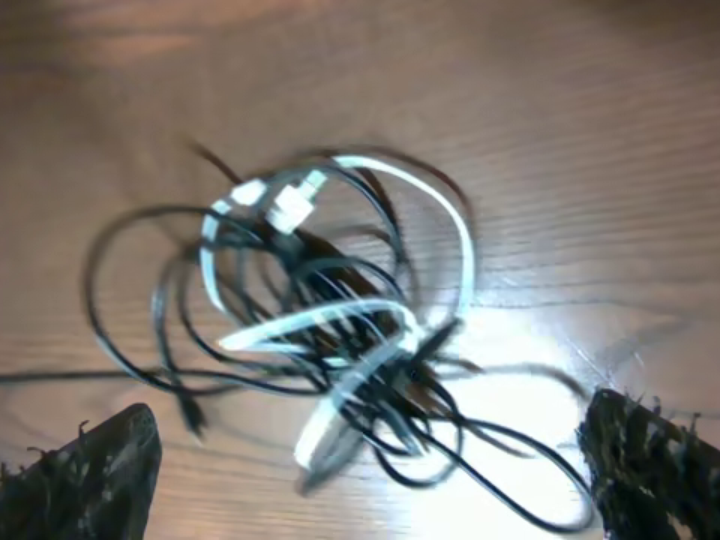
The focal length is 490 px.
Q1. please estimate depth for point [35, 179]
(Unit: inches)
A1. 12.6 inches, roughly.

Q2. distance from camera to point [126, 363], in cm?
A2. 33.8 centimetres or so.

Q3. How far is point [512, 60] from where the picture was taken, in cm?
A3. The depth is 21.6 centimetres.

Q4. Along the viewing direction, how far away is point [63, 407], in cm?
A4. Depth: 37.1 centimetres.

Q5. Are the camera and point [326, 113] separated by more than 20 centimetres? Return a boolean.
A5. true

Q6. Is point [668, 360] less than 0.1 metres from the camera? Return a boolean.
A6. false

